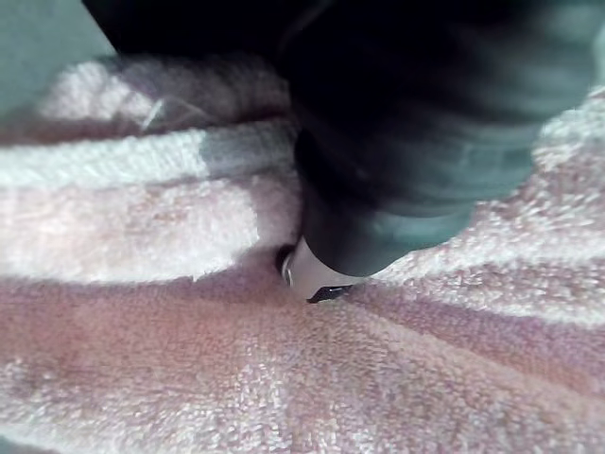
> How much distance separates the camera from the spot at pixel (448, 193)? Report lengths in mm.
69 mm
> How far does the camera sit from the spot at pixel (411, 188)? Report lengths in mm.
69 mm
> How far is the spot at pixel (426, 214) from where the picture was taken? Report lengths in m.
0.077 m
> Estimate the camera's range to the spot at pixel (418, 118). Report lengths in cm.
6.1 cm
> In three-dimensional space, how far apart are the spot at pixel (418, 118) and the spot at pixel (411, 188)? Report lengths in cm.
1.6 cm
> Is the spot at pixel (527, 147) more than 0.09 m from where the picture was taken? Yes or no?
no
